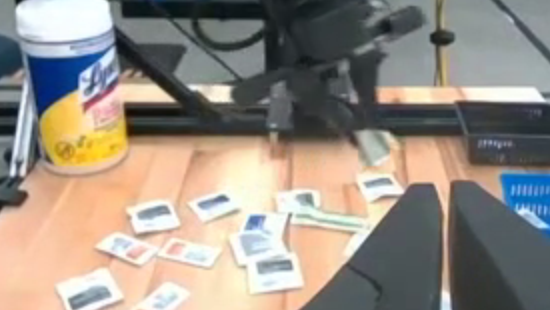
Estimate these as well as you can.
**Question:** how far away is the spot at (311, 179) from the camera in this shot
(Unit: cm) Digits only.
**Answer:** 85.2

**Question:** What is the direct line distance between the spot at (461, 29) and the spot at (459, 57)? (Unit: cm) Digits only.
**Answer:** 49.9

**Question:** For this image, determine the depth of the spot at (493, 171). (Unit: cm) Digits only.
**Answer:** 85.7

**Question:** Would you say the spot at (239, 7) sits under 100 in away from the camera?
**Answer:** Yep

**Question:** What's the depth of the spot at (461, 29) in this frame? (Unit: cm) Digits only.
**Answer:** 393.5

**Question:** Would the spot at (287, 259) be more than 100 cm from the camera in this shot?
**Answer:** Nope

